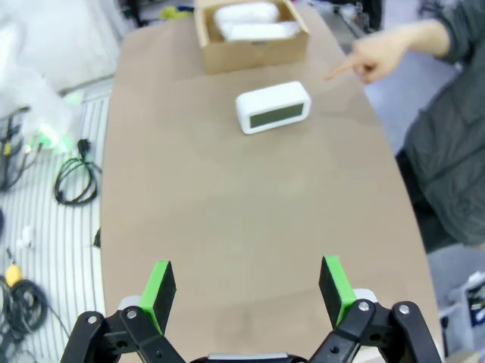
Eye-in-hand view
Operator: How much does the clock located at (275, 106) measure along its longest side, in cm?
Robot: 13.9
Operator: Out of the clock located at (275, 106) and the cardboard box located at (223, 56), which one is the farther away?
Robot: cardboard box
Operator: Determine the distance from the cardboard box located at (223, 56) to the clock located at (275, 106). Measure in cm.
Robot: 19.6
